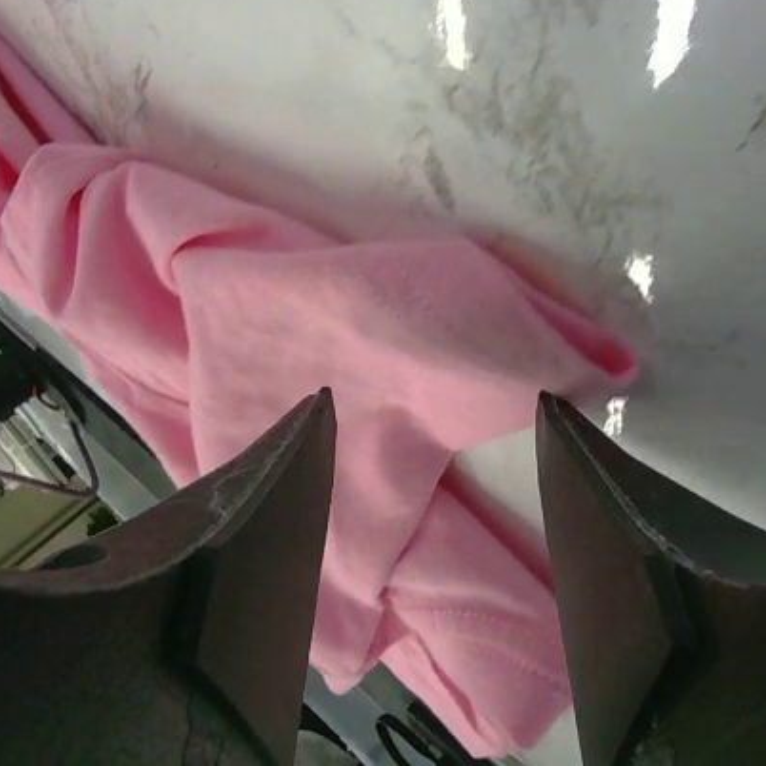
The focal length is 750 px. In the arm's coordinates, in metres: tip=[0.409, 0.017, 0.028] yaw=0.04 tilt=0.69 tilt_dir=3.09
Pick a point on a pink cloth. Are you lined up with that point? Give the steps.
Pink cloth: at (210, 309)
Going straight down, the gripper lands at: (461, 385)
Gap right in the image ~ -0.068 m
Gap up in the image ~ -0.010 m (measured in the arm's xy plane; from this camera angle, the point appears above the landing spot)
Image right, in the arm's axes = (cos(yaw), sin(yaw)) = (cos(0.04), sin(0.04)) = (0.999, 0.040)
Image up, in the arm's axes = (-sin(yaw), cos(yaw)) = (-0.040, 0.999)
Move = gap right * image right + gap up * image up = -0.068 * (0.999, 0.040) + (-0.010) * (-0.040, 0.999) = (-0.068, -0.013) m
Goal = tip + move = (0.409, 0.017) + (-0.068, -0.013) = (0.341, 0.004) m
Distance to move = sqrt((-0.068)**2 + (-0.013)**2) = 0.069 m
Lined up (within 0.02 m)? 0.069 >= 0.02, so no
